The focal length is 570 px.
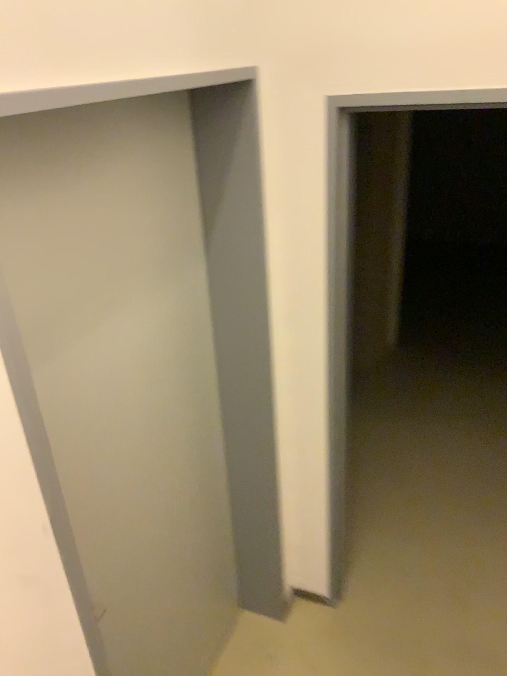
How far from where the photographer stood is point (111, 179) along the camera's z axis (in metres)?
1.29

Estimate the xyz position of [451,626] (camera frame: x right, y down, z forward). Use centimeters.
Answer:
(82, 121, 232)

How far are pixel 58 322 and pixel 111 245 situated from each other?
0.24 meters

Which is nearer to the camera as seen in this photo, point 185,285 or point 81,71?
point 81,71

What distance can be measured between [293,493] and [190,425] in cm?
66

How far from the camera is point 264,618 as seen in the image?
234cm

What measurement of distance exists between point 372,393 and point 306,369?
203cm

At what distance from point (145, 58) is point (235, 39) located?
439 mm

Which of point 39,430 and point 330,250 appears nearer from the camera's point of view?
point 39,430

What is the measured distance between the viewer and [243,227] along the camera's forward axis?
169 centimetres

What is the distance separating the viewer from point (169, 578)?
1.79 meters

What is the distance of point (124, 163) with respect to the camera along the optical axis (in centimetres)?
133

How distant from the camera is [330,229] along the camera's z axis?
1.72m

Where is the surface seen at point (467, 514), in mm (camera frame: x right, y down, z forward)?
(1093, 937, 2875)

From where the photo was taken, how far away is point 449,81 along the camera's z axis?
1.43 m

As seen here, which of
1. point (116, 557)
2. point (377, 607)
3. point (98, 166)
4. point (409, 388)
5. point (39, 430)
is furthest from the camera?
point (409, 388)

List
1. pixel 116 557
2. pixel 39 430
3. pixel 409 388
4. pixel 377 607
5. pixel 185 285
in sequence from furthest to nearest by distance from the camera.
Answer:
pixel 409 388 → pixel 377 607 → pixel 185 285 → pixel 116 557 → pixel 39 430

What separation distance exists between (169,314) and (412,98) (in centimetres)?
87

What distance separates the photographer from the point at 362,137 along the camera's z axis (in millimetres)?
3500

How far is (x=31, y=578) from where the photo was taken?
36.0 inches

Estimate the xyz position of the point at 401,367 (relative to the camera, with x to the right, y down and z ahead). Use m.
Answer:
(1.11, 0.27, 4.20)

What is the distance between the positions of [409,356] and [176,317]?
307cm

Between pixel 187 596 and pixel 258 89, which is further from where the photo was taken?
pixel 187 596
